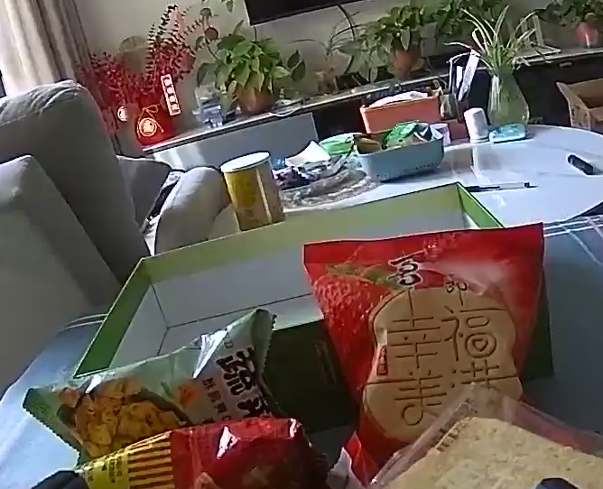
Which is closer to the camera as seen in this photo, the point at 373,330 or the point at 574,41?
the point at 373,330

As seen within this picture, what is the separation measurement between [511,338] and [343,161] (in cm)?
102.9

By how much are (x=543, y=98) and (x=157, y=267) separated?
89.08 inches

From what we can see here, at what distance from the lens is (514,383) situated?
288 millimetres

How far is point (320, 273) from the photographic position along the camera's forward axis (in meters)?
0.34

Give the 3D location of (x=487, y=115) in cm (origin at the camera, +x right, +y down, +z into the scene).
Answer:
(40.8, -29.3, 143.4)

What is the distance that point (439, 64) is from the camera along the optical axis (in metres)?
2.53

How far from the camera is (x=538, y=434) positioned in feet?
0.80

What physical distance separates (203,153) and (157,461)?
238.2cm

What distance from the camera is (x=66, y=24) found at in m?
2.50

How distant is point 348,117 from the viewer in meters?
2.55

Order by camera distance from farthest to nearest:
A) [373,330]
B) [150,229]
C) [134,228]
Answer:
[150,229] → [134,228] → [373,330]

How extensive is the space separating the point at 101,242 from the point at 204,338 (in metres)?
0.52

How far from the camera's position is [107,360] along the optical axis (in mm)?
422

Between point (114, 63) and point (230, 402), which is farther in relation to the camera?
point (114, 63)

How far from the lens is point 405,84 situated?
2.46m

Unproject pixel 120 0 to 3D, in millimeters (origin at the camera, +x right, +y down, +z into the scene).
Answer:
(-753, -1038, 2623)

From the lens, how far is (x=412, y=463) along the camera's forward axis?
9.87 inches

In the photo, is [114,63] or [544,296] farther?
[114,63]

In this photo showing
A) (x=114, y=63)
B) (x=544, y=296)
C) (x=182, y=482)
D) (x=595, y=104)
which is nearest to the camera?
(x=182, y=482)

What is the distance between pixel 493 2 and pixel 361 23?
0.54 metres

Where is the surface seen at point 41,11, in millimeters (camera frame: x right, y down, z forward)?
(-1007, -934, 2384)

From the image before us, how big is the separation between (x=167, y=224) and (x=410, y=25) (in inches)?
69.19
